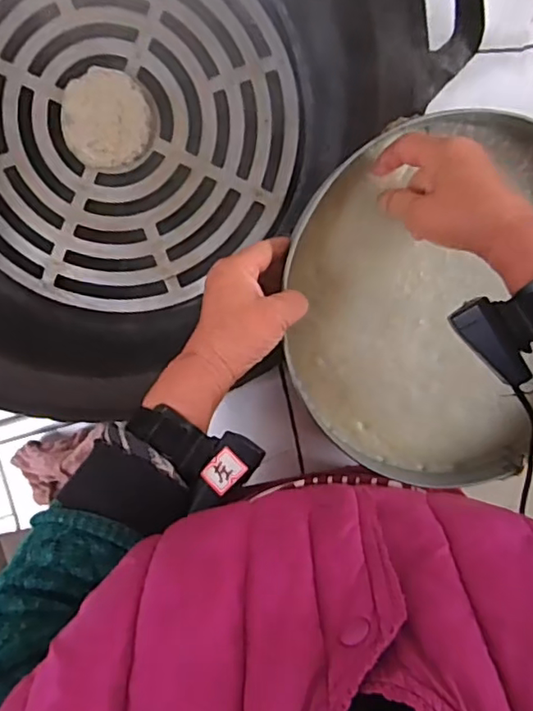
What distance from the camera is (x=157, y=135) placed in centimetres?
65.2

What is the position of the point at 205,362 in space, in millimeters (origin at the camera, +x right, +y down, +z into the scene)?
(-43, 7, 426)

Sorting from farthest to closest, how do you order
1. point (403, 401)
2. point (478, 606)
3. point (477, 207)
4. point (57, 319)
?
point (57, 319) > point (403, 401) > point (477, 207) > point (478, 606)

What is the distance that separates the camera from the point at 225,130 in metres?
0.650

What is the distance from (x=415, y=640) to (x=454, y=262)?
38.1 cm

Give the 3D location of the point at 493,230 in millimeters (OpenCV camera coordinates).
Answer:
(159, -85, 403)

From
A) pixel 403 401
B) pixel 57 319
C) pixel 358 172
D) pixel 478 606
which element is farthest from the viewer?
pixel 57 319

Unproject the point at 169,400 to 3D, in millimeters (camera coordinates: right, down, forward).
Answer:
(-68, 34, 418)

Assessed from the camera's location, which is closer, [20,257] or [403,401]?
[403,401]

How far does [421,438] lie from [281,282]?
0.696ft

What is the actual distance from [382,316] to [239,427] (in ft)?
0.591

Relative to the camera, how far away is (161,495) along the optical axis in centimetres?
42.2

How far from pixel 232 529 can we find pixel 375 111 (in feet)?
1.400

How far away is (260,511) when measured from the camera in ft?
0.954

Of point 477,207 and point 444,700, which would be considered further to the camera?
point 477,207

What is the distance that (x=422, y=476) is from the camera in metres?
0.541

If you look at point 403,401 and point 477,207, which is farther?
point 403,401

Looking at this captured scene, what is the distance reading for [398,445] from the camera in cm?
55.2

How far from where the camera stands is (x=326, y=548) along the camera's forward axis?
0.248 m

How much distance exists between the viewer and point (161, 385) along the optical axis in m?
0.428

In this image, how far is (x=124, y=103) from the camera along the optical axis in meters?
0.631

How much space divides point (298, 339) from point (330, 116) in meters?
0.250

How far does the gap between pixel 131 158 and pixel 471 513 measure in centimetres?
52.6
